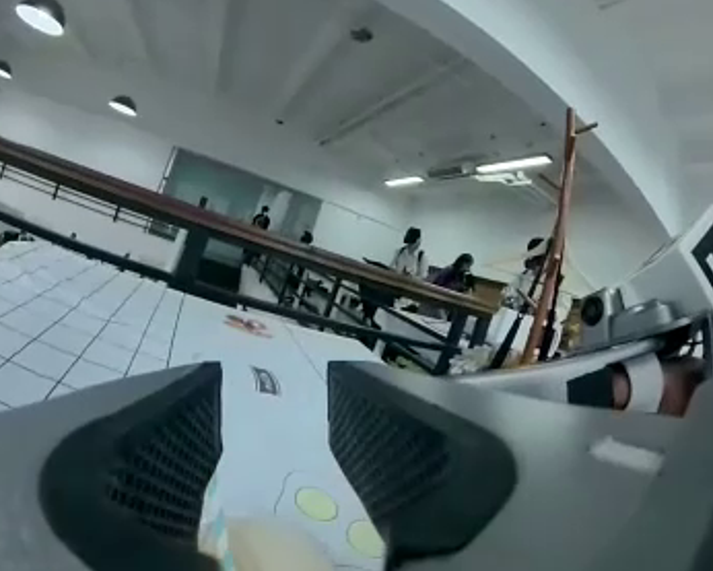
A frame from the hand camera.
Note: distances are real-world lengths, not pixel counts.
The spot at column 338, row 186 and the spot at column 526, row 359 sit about 462 cm from each other.
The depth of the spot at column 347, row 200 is 520 cm.
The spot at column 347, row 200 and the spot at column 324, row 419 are 499 cm apart.
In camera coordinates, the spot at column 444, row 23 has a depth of 112 cm.
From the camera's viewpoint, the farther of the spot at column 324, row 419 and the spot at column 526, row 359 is the spot at column 526, row 359.
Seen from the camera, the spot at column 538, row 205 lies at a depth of 508 cm.
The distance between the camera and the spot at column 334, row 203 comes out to 511 cm.
